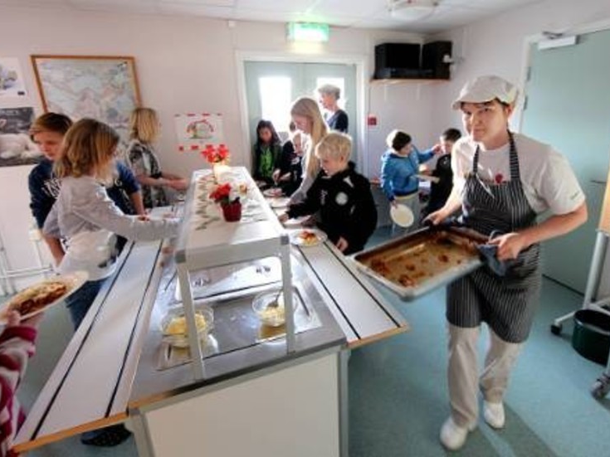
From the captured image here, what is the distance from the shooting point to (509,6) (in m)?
3.06

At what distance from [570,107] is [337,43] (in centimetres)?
228

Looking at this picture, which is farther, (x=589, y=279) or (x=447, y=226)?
(x=589, y=279)

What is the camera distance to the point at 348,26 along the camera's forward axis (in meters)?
3.72

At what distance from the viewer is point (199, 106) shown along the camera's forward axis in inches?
134

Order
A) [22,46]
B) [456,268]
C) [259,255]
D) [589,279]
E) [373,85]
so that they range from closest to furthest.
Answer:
[259,255], [456,268], [589,279], [22,46], [373,85]

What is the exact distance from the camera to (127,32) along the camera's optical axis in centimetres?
302

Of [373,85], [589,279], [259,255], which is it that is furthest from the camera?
[373,85]

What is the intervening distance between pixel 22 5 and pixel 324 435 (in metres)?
3.67

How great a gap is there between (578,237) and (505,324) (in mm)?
1934

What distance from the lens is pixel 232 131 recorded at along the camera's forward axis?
3.59 metres

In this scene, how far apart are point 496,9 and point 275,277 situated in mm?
3308

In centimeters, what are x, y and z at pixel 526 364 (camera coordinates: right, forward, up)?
(130, 204, -80)

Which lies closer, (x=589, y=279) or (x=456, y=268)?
(x=456, y=268)

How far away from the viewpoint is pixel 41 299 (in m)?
1.18

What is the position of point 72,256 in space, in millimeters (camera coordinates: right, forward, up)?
(-1013, 1510, -123)

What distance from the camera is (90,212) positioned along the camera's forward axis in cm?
144

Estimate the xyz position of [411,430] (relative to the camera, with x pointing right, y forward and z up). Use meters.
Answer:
(0.51, 1.66, -0.96)

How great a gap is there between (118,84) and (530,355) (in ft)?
12.4

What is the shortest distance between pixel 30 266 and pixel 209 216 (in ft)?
10.2

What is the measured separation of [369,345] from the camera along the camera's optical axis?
2.29 metres

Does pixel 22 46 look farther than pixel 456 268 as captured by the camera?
Yes

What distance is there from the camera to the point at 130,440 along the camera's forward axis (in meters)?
1.66
